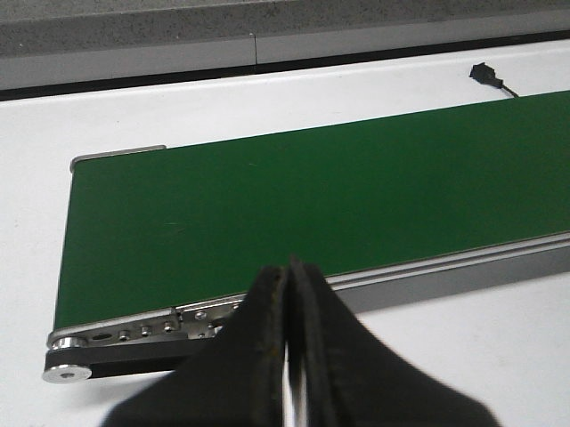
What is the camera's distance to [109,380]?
12.85 inches

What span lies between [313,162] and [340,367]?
1.017 feet

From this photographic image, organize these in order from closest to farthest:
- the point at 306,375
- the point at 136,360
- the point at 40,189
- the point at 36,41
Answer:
the point at 306,375 < the point at 136,360 < the point at 40,189 < the point at 36,41

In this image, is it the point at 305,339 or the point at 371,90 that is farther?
the point at 371,90

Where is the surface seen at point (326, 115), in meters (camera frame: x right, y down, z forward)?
(0.047, -0.092, 0.510)

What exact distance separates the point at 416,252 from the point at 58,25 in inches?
16.76

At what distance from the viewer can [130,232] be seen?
327 millimetres

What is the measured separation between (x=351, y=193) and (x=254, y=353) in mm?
286

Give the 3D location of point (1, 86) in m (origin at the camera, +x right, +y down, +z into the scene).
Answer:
(-0.335, -0.126, 0.518)

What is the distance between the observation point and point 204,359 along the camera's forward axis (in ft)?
0.231

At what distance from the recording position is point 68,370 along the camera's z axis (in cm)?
26.5

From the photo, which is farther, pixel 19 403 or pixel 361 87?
pixel 361 87

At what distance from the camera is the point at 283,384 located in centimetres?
8.3

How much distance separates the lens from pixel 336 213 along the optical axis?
33.8 cm

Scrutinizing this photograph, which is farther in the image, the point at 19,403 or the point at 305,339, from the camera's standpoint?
the point at 19,403

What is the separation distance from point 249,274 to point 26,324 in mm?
195

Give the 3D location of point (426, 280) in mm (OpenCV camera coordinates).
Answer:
(109, 67, 339)

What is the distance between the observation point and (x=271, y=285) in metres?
0.102

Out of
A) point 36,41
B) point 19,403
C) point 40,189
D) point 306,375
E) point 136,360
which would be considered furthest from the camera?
point 36,41

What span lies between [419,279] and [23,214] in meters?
0.366

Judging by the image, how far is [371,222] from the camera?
13.09 inches

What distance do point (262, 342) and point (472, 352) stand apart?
31.7 centimetres

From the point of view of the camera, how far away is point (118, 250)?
1.041 ft
